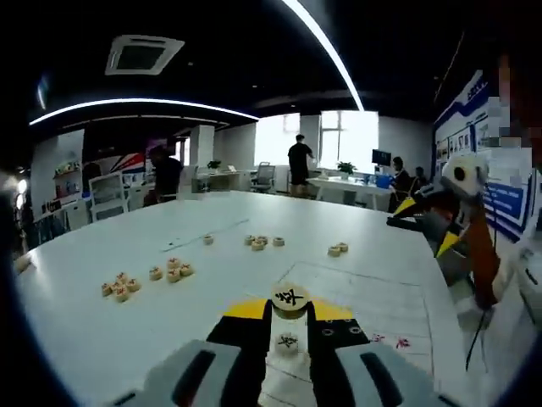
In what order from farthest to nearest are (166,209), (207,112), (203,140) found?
(203,140), (207,112), (166,209)

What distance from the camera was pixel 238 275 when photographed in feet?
0.96

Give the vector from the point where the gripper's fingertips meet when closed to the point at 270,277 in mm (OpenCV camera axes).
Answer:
(-19, 47, 166)

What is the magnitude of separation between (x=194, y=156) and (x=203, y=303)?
6586 mm

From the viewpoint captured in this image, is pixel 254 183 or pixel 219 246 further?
pixel 254 183

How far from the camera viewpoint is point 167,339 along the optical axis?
142 mm

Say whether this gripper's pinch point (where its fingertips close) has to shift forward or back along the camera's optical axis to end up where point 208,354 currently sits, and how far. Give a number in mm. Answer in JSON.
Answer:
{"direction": "back", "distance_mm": 75}

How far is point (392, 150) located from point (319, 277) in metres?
4.69

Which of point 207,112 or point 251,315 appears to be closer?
point 251,315

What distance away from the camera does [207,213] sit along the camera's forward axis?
0.66 meters

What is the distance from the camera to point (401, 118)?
10.818 feet

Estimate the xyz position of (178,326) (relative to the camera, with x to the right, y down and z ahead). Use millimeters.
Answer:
(-131, 133, 166)

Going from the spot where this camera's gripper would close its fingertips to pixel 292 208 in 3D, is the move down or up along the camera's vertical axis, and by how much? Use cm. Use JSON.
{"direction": "up", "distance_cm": 9.9}

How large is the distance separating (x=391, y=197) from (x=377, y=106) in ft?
8.65

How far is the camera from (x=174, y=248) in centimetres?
36.1

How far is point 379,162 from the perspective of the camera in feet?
12.45

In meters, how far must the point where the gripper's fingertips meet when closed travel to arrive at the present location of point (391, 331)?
0.17

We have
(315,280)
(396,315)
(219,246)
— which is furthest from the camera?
(219,246)

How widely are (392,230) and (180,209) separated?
84.7cm

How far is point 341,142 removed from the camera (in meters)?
4.27

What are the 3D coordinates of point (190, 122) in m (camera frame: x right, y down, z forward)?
(-3.228, -3.356, 4.913)

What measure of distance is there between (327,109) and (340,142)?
1031mm

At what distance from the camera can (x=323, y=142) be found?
450.0cm

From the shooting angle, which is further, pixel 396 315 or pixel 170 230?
pixel 170 230

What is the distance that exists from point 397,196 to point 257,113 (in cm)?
468.8

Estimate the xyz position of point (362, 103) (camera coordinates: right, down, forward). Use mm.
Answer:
(1941, -2833, 3400)

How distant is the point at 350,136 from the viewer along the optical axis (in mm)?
4120
